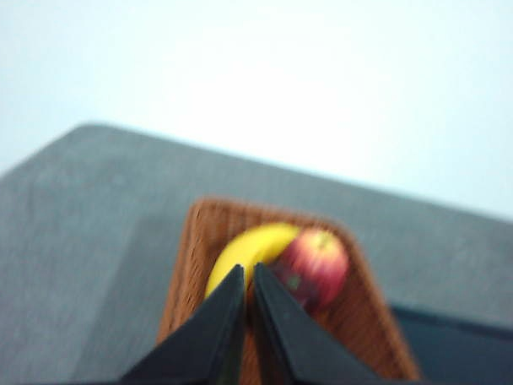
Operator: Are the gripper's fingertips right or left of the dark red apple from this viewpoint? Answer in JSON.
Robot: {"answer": "left"}
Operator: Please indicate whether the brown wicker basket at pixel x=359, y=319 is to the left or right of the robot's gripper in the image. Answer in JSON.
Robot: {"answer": "right"}
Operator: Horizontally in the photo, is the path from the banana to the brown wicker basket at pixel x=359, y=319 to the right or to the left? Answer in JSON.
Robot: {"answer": "right"}
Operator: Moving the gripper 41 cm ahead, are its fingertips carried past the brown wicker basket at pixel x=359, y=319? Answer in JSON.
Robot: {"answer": true}
